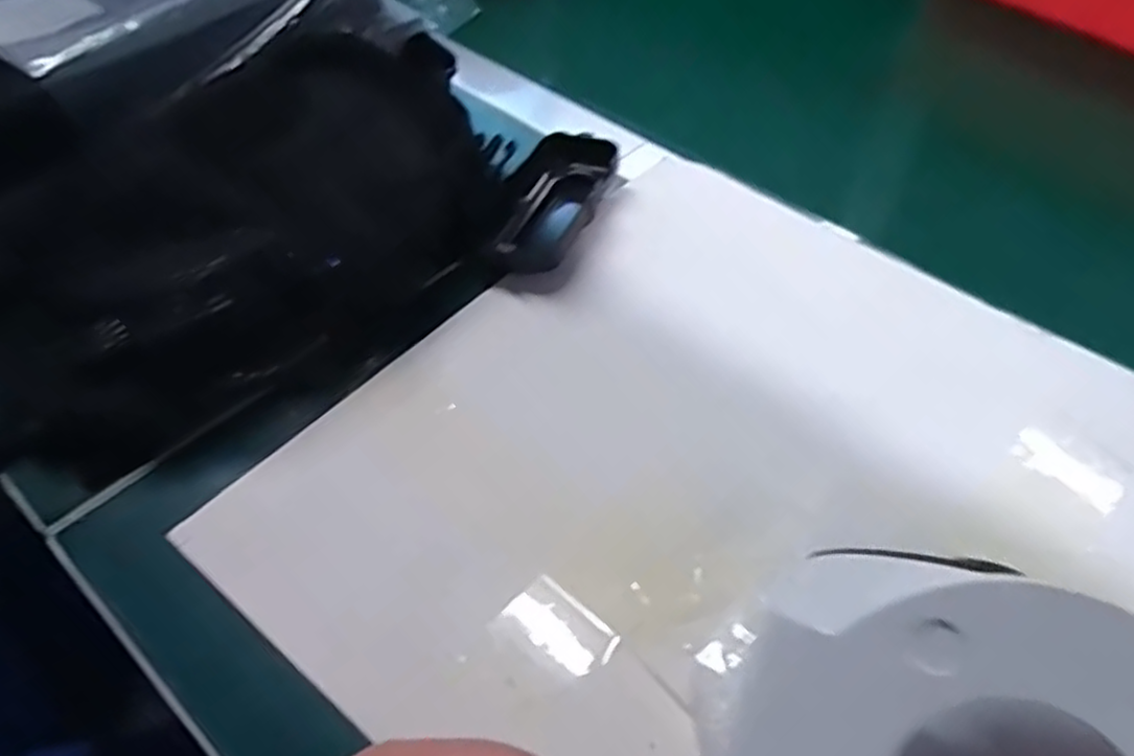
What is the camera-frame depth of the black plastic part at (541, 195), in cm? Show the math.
Opposite edges: (583, 134), (511, 276)
True size across the view ~ 9.1 cm
Size in pixels = sqrt((583 - 511)**2 + (276 - 134)**2) = 159 px
Focal length ~ 750 px
Distance = focal length * true size / size in pixels = 750 * 9.1 / 159 = 42.9 cm
